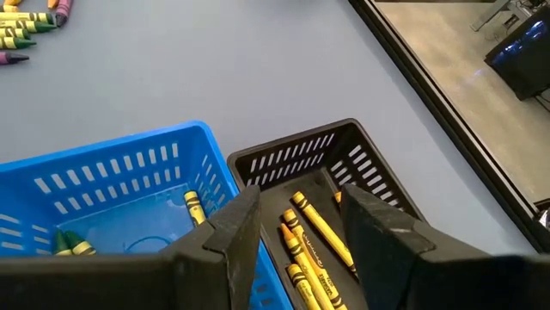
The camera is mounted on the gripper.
1. Of the two, the yellow crayons at (323,222) and pixel (136,251), which one is farther back?
a. pixel (136,251)
b. the yellow crayons at (323,222)
b. the yellow crayons at (323,222)
2. What is the distance between the camera and the black tray at (361,159)?
a. 0.075 m
b. 0.127 m
c. 0.217 m
d. 0.369 m
c. 0.217 m
3. what is distance of pixel (281,181) to the camera
a. 0.480 m
b. 0.225 m
b. 0.225 m
4. How far is pixel (516,105) from where the picture was taken?
a. 3.381 m
b. 2.013 m
b. 2.013 m
5. Find the depth of pixel (335,255).
a. 0.137 m
b. 0.058 m
c. 0.089 m
d. 0.212 m
d. 0.212 m
6. Could you tell me how far apart the yellow crayons at (323,222) and the black tray at (361,159) really are?
a. 0.110 m
b. 0.056 m
c. 0.214 m
b. 0.056 m
7. In this picture, how far from the camera is pixel (287,244)?
a. 0.061 m
b. 0.200 m
c. 0.034 m
d. 0.111 m
b. 0.200 m
8. How far is pixel (104,108) from where the picture was taken?
a. 0.220 m
b. 0.156 m
a. 0.220 m
